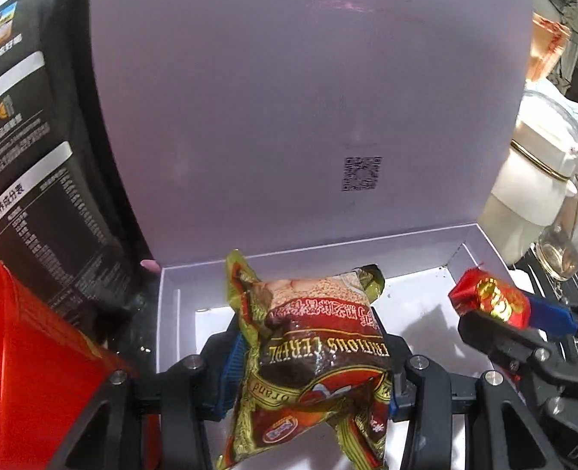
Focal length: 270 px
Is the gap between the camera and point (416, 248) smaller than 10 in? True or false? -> True.
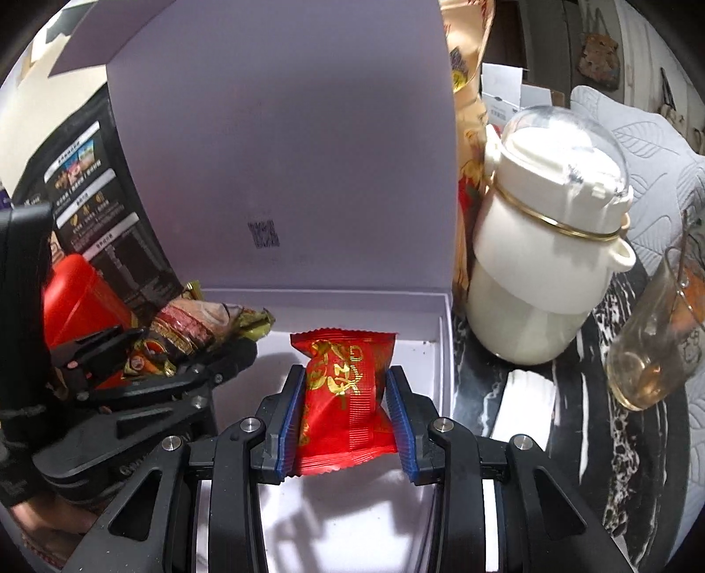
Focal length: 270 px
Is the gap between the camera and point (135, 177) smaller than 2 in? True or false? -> False.
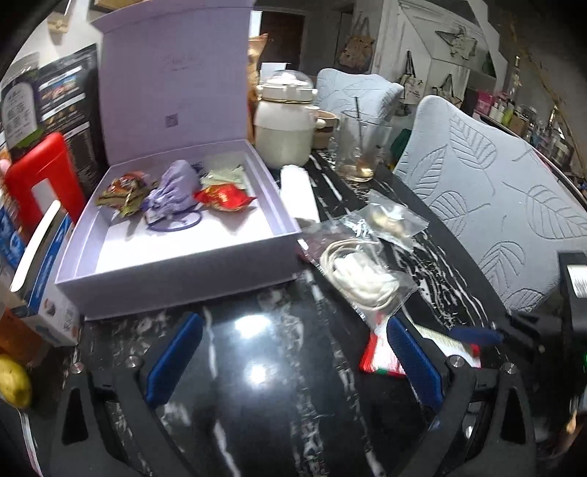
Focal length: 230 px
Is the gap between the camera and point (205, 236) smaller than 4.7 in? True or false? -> False.
